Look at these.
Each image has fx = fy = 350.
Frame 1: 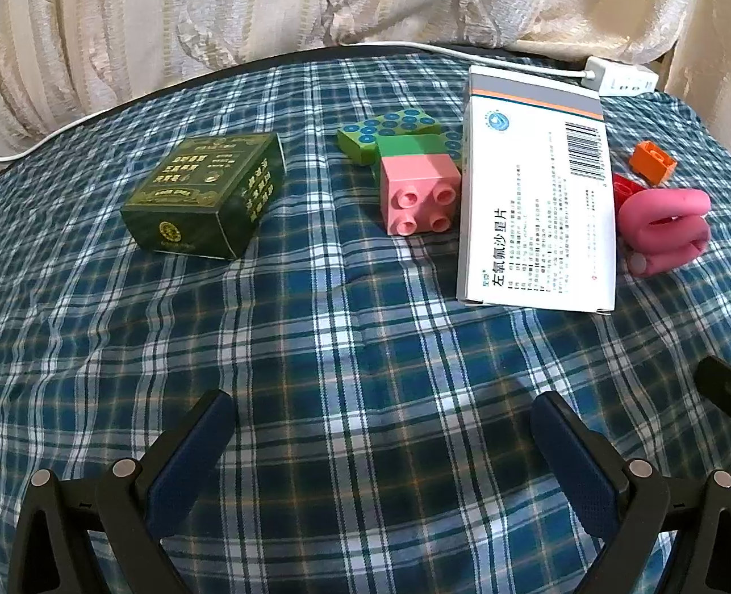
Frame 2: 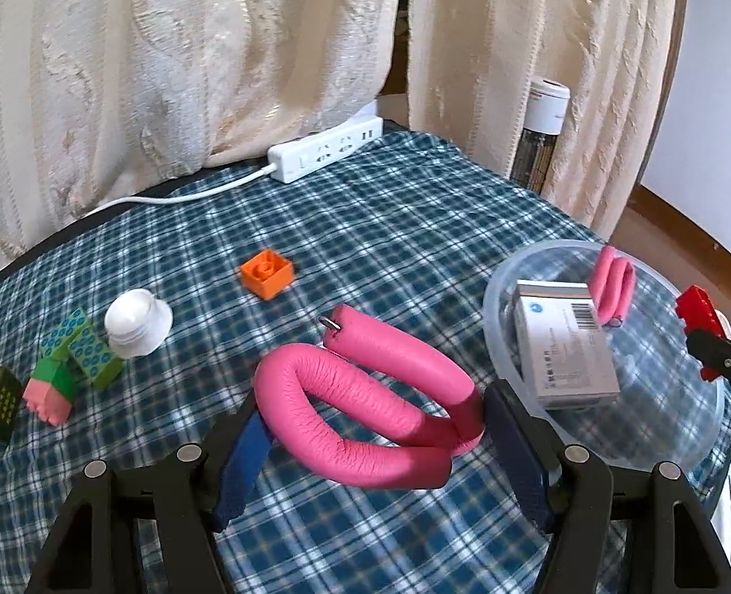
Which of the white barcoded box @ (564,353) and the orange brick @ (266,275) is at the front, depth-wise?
The white barcoded box is closer to the camera.
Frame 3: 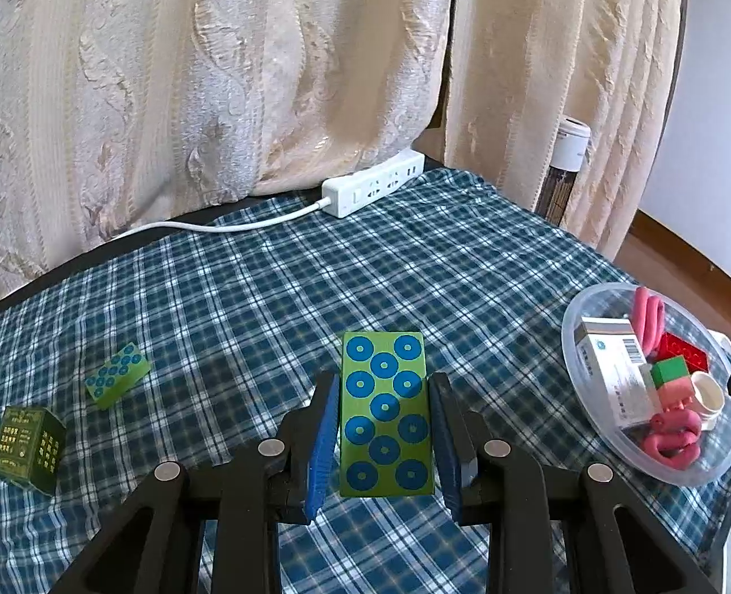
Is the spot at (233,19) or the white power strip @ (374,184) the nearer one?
The spot at (233,19) is nearer the lens.
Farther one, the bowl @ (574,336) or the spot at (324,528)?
I think the bowl @ (574,336).
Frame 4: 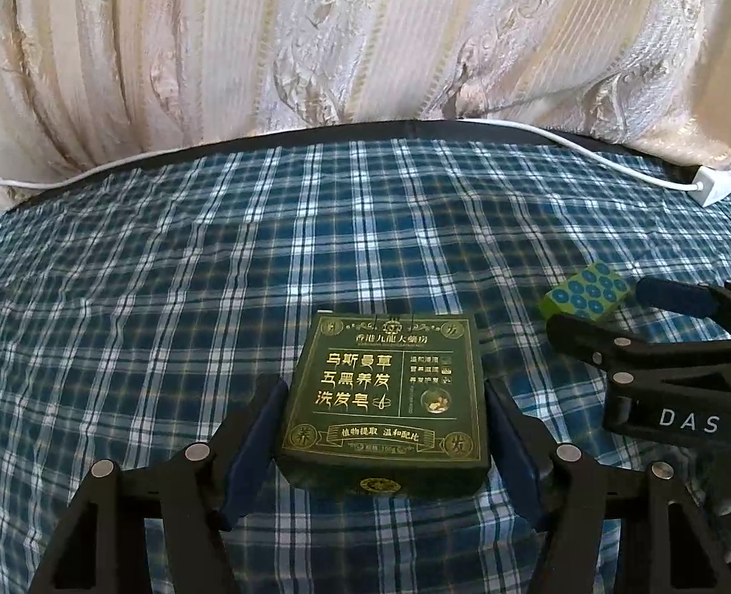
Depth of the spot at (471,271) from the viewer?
Around 194 millimetres.
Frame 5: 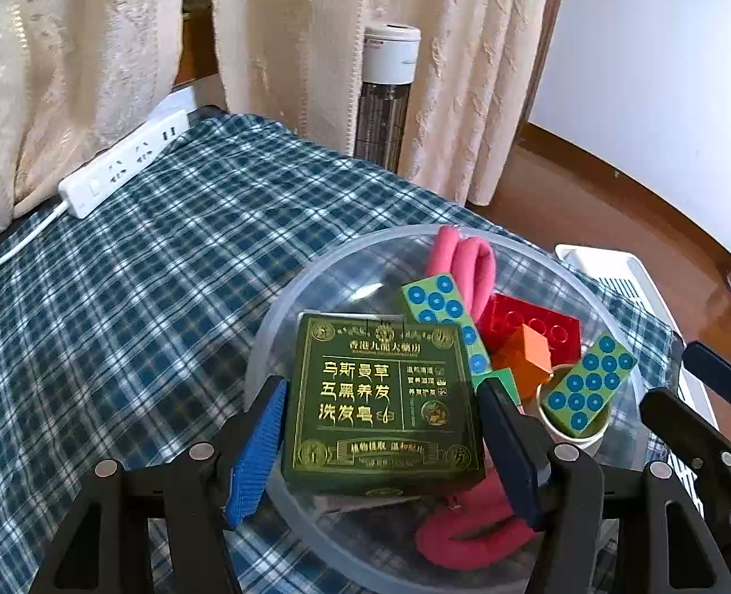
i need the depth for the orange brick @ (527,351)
163 millimetres, roughly.
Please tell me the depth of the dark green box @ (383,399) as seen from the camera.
Maybe 108 millimetres.
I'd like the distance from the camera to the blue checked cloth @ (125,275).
231 millimetres, roughly.
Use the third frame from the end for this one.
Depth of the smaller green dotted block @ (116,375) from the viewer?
Looks like 226 millimetres.
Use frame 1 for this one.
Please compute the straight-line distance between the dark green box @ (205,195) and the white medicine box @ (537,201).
approx 134 millimetres
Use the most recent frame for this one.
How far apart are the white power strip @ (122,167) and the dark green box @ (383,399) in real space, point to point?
I get 382 millimetres.
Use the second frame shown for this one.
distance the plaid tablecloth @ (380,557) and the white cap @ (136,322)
That's roughly 234 millimetres.
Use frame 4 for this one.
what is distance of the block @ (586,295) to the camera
164 millimetres or so.
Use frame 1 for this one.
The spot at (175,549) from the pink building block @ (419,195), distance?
Approximately 165 millimetres.
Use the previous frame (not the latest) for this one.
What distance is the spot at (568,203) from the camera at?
I'd estimate 241 millimetres.
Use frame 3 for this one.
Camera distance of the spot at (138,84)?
The depth is 278 millimetres.
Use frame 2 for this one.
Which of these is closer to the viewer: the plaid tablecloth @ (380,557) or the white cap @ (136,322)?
Should be the plaid tablecloth.
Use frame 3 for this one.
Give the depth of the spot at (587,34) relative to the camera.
Around 541 millimetres.
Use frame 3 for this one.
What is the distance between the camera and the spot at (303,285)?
Close to 331 millimetres.
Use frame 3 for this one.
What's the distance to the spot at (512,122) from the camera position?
Approximately 519 millimetres.
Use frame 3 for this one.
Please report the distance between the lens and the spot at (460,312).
Looks like 307 millimetres.
